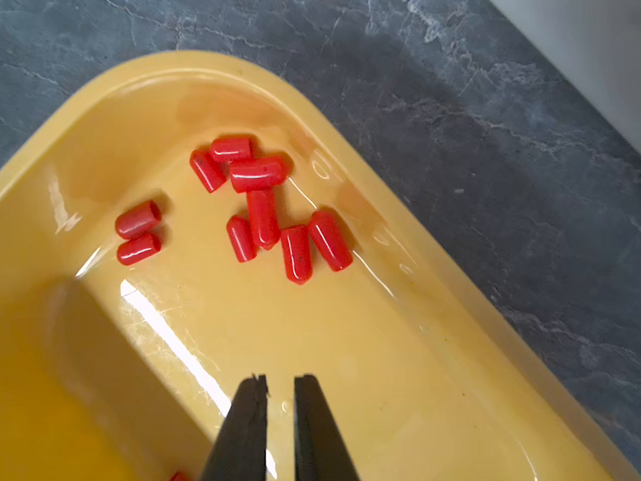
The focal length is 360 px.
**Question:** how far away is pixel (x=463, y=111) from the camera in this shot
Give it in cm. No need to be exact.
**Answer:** That's 16cm.

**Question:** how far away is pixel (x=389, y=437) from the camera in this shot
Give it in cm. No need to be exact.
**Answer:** That's 17cm.

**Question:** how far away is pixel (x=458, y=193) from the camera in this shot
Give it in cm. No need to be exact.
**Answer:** That's 16cm.

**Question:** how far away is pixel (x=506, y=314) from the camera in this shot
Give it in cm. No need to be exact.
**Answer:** That's 17cm.

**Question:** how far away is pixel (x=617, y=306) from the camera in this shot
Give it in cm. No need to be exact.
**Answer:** That's 17cm.

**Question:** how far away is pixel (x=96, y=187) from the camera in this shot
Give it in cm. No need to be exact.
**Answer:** That's 13cm.

